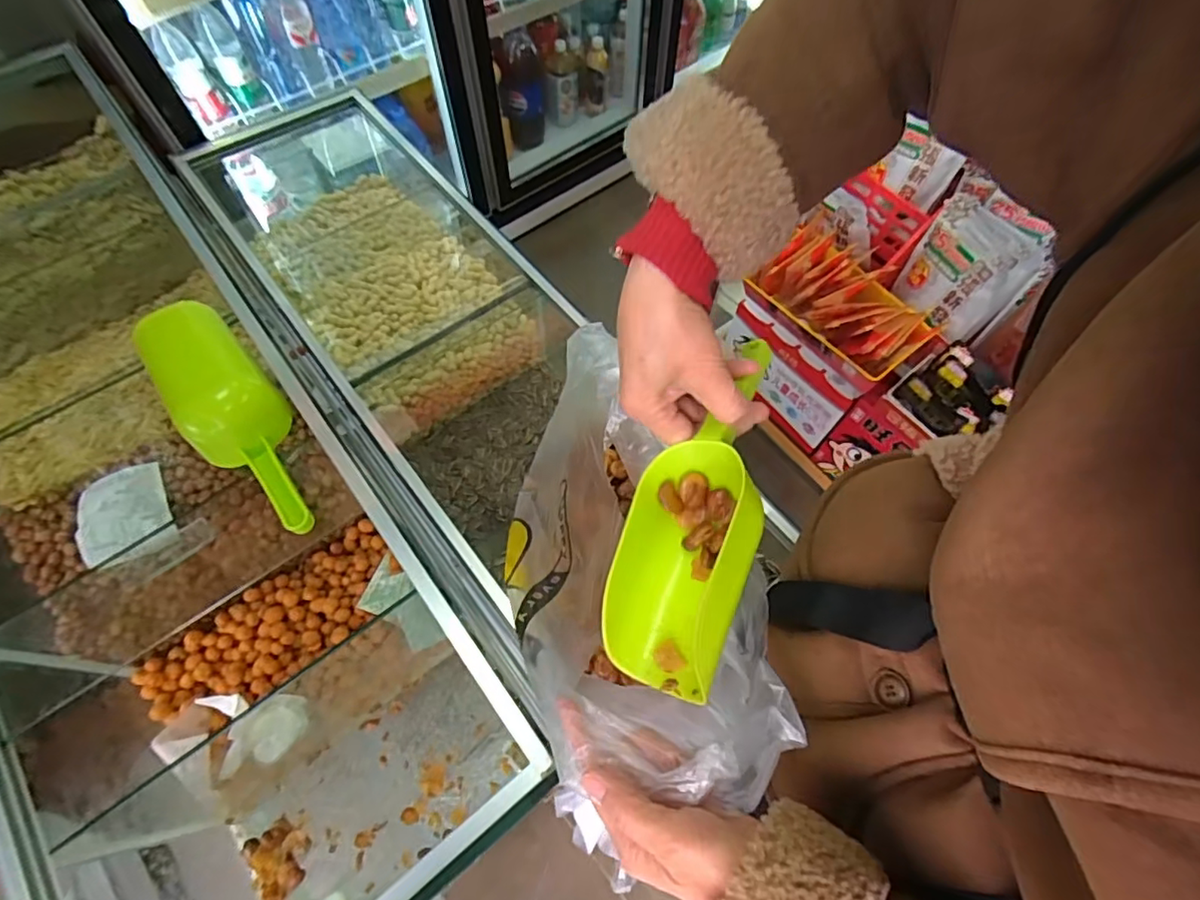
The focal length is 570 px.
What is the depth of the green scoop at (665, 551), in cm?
35.5
